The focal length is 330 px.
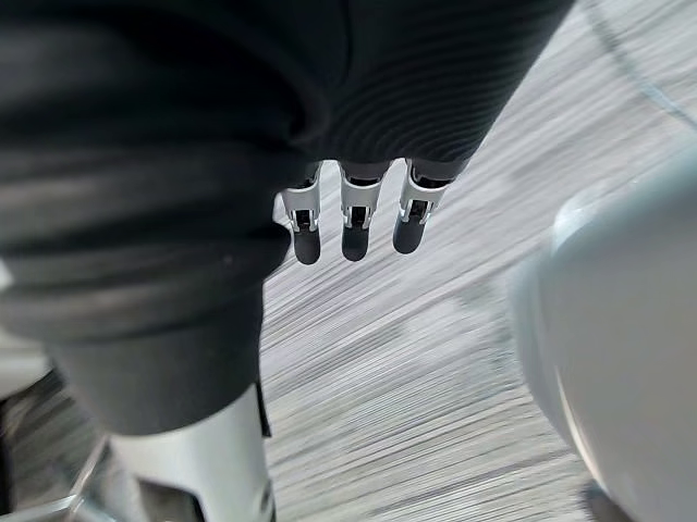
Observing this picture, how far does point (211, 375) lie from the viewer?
0.067 m

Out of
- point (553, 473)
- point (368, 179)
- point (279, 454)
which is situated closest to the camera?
point (368, 179)

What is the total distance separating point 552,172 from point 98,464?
1.240 meters

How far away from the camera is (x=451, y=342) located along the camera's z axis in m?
0.527

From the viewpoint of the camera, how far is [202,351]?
0.209ft

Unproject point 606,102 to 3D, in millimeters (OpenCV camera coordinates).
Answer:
(396, -258, 480)

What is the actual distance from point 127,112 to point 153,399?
0.168 ft

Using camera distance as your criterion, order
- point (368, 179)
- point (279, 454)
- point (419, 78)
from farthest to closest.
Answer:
point (279, 454)
point (368, 179)
point (419, 78)

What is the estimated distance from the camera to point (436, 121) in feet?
0.212

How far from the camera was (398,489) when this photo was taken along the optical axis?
0.533 metres

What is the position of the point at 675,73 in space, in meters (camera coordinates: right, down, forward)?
(0.478, -0.289, 0.447)

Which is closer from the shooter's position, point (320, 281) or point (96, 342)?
point (96, 342)

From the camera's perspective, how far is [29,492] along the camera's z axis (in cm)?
100.3

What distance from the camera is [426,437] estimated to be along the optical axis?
0.525m

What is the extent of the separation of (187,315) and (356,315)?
21.80 inches

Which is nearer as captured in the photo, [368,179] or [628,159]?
[368,179]

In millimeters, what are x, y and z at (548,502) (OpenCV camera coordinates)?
(283, 308, 442)

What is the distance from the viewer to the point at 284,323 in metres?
0.673

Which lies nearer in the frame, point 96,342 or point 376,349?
point 96,342

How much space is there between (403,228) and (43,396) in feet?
4.506

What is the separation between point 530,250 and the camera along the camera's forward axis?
1.624ft

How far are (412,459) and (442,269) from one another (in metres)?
0.313

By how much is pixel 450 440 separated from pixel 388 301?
238 mm
